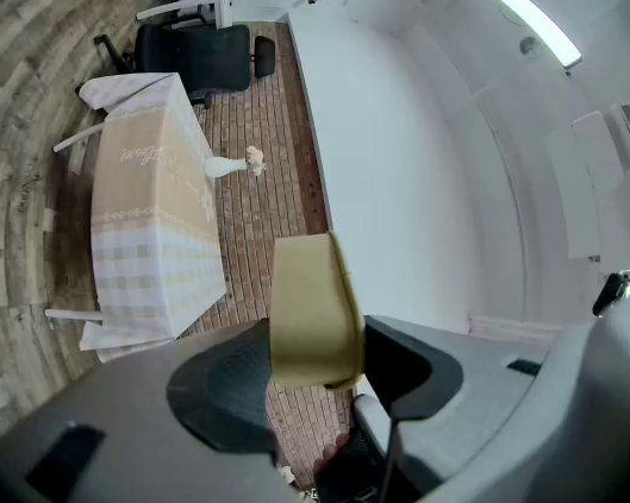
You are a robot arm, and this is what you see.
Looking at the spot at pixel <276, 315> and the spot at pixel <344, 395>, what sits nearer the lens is the spot at pixel <276, 315>.
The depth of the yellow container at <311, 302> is 11.1 centimeters.
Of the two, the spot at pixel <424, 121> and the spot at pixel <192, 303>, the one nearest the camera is the spot at pixel <192, 303>.
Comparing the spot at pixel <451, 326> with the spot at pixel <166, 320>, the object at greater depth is the spot at pixel <451, 326>.
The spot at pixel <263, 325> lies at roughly 10.3 centimeters from the camera.
